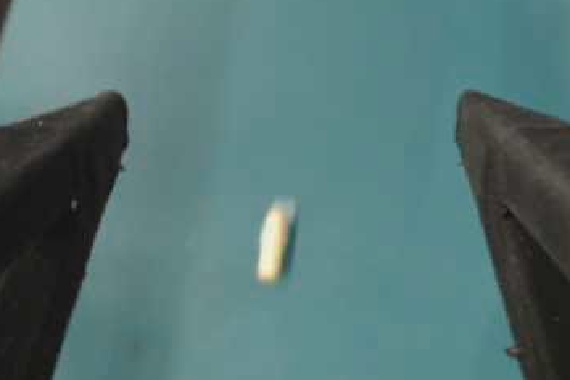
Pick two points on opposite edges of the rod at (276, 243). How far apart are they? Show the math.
Real span ≈ 3.3 cm
Opposite edges: (273, 283), (280, 198)
Apparent span = √((280 − 273)² + (283 − 198)²) = 85 px
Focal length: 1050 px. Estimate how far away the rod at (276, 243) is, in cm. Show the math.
Depth = focal length × real span / apparent span = 1050 × 3.3 / 85 = 40.8 cm
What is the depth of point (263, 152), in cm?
41.4
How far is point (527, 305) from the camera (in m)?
0.132
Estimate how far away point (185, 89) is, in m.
0.428
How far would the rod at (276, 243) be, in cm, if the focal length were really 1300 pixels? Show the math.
Depth = focal length × real span / apparent span = 1300 × 3.3 / 85 = 50.5 cm
